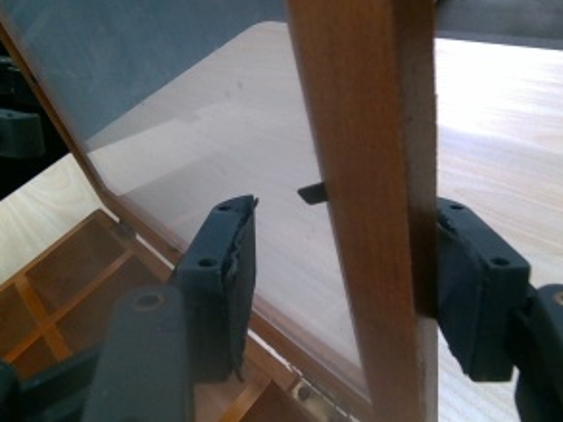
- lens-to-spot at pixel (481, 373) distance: 7.5 cm.
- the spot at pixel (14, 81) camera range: 25.6 cm.
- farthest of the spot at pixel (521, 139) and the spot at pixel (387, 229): The spot at pixel (521, 139).
